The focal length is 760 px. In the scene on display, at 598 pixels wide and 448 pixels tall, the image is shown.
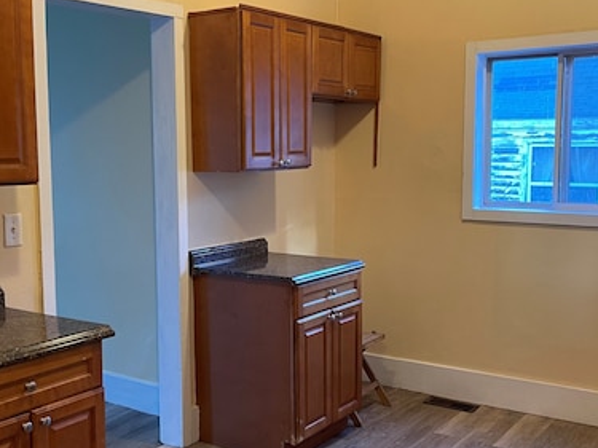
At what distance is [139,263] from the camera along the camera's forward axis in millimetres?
4193

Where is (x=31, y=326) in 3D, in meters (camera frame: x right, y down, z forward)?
(-0.89, 0.34, 2.48)

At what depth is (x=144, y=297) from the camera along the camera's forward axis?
4196mm

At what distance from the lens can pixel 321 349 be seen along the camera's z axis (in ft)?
12.0

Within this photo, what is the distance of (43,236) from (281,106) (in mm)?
1382

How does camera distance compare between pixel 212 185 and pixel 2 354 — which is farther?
pixel 212 185

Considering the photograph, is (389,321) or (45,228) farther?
(389,321)

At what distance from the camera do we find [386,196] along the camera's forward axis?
4712 mm

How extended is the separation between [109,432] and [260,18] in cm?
225

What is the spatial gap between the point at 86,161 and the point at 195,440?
169 centimetres

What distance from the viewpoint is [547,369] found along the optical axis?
4276 millimetres

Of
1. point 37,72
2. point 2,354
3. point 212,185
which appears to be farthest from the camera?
point 212,185

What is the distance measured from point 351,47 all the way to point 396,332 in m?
1.74

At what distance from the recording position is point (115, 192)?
166 inches

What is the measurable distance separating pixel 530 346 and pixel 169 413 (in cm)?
201

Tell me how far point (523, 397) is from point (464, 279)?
0.72 m

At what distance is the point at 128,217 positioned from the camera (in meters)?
4.20

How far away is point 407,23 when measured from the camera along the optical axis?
4555 millimetres

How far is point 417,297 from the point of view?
4.66 metres

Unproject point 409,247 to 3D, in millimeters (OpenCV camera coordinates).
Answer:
(658, 145, 4666)

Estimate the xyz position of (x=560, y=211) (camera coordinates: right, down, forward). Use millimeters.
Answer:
(1407, -68, 4251)

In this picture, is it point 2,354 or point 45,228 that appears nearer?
point 2,354

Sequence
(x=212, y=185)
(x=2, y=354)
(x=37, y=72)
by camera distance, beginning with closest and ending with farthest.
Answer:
(x=2, y=354), (x=37, y=72), (x=212, y=185)
